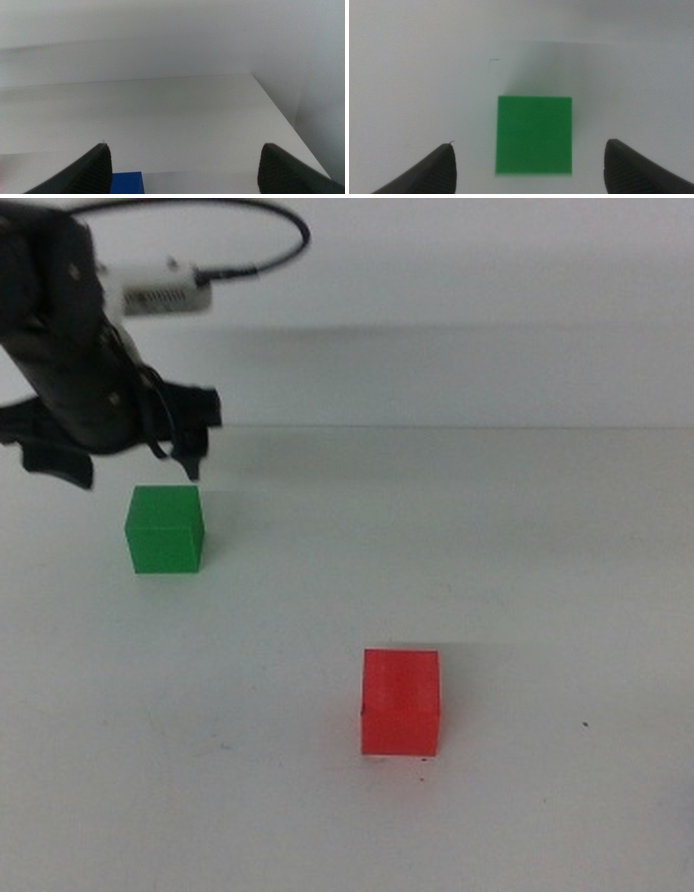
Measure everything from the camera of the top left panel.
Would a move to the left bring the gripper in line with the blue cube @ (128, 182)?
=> yes
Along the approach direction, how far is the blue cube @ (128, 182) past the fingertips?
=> Approximately 12.4 cm.
